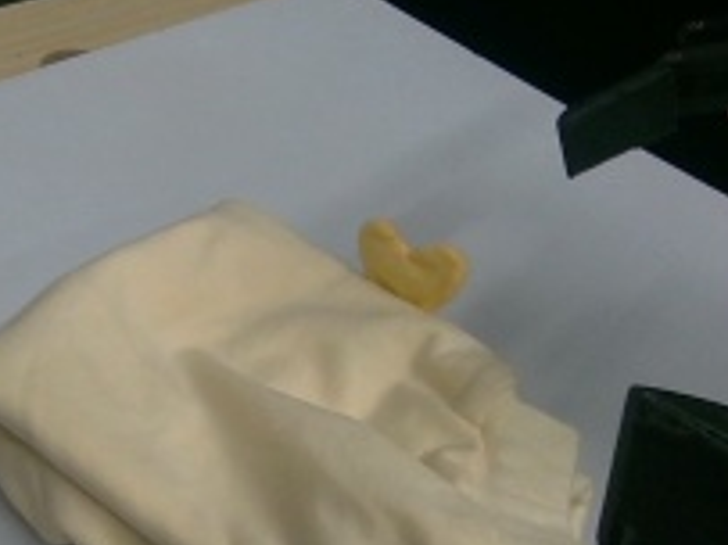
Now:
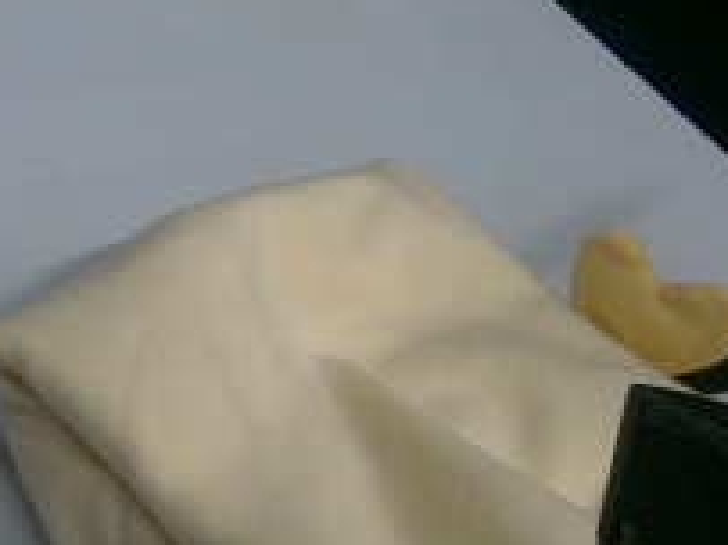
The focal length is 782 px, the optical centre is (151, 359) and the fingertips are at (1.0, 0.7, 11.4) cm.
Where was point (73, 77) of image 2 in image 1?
out of view
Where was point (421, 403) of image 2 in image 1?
[246, 369]
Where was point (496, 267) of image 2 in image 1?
[307, 260]
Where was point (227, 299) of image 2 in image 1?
[96, 326]
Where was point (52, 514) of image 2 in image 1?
[2, 479]
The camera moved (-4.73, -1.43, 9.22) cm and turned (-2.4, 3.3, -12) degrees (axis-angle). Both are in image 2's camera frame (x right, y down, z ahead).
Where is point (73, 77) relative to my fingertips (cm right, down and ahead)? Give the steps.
In image 1: out of view, so can't triangulate
Estimated depth ≈ 26.0 cm
Right of the camera = (x - centre x) · depth / focal length = (73 - 151) · 26.0 / 782 = -2.6 cm
Down from the camera = (y - centre y) · depth / focal length = (77 - 359) · 26.0 / 782 = -9.4 cm
Offset = (right, down, depth) - fingertips = (-2.6, -9.4, 26.0) - (1.0, 0.7, 11.4) = (-3.6, -10.1, 14.6) cm
Would closing now pinch that exact spot? no
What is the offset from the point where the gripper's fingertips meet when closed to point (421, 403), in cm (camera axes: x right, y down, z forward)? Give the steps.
In image 1: (246, 369)
Lens distortion: small
Without the rotation = (246, 369) rotated by (2.4, -3.3, 12) degrees = (200, 351)
Disparity in x = 200 - 421 = -221 px
Pixels from centre = 200 - 151 = 49 px
Depth = (focal length · move right - pixels from centre · move ahead) / disparity = (782 · (-4.73) - 49 · 9.22) / (-221) = (-3698.86 - 451.78) / (-221) = -4150.64 / (-221) = 18.8 cm
Right of the camera = (x - centre x) · depth / focal length = (421 - 151) · 18.8 / 782 = 6.5 cm
Down from the camera = (y - centre y) · depth / focal length = (403 - 359) · 18.8 / 782 = 1.1 cm
Offset = (right, down, depth) - fingertips = (6.5, 1.1, 18.8) - (1.0, 0.7, 11.4) = (5.5, 0.4, 7.4) cm
Would closing now pinch that exact spot? no
